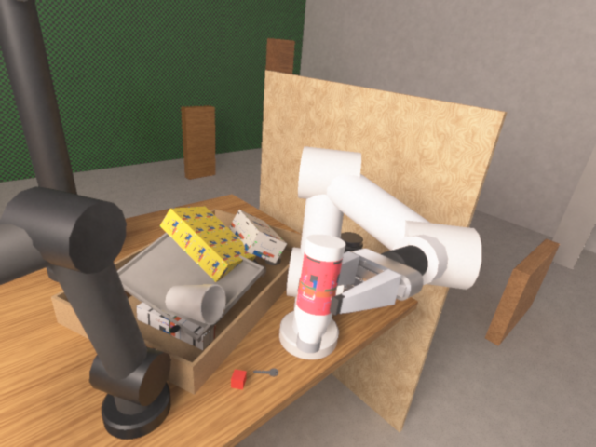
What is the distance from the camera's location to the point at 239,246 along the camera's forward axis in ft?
3.268

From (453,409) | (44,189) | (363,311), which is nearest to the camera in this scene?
(44,189)

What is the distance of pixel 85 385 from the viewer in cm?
70.9

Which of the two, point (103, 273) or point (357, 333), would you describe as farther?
point (357, 333)

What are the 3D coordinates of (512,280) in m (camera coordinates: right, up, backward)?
(1.089, -0.290, -1.838)

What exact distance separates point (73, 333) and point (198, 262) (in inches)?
12.43

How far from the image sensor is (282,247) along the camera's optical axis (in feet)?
3.399

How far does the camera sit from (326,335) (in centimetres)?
83.9

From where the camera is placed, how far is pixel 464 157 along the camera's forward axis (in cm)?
102.0

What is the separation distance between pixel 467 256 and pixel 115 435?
25.82 inches

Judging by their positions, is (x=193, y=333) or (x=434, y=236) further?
(x=193, y=333)

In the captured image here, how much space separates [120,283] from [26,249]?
0.440ft

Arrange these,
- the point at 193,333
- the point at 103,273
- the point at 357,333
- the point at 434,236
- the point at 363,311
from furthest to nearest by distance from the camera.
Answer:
the point at 363,311 → the point at 357,333 → the point at 193,333 → the point at 434,236 → the point at 103,273

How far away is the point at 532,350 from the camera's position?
1.973 meters

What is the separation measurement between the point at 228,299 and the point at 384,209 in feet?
1.451

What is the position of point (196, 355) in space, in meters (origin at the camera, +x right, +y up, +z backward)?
(-0.222, -0.289, -0.795)

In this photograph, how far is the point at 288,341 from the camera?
816 millimetres

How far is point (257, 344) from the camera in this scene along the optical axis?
0.844 meters

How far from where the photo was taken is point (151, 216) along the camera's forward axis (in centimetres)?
137.8

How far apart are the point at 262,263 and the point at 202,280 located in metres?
0.269

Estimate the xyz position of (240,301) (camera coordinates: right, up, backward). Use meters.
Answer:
(-0.154, -0.209, -0.972)

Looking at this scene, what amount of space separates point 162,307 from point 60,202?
1.674 feet

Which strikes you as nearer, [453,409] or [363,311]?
[363,311]
